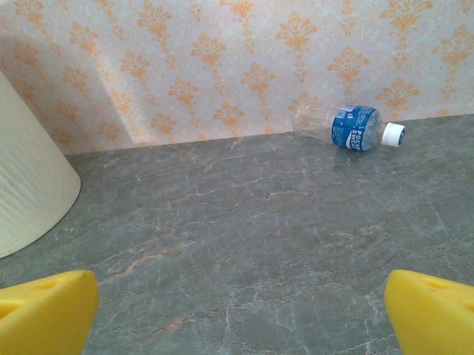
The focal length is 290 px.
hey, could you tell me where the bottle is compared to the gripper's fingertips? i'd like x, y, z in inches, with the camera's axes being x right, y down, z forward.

(6.2, -4.0, 12.1)

